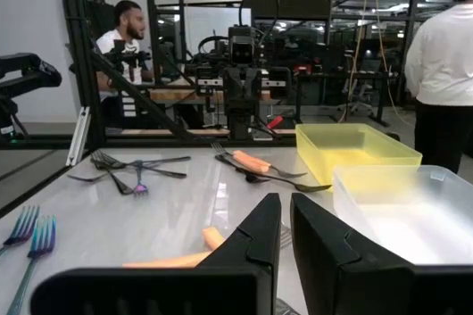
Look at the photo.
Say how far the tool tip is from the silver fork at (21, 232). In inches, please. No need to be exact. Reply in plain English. From the fingertips, the distance to the silver fork at (21, 232) comes to 17 in.
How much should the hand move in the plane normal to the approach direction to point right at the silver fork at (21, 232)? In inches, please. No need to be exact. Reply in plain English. The sideways and vertical offset from the gripper's axis to the silver fork at (21, 232) is 13 in left and 7 in down.
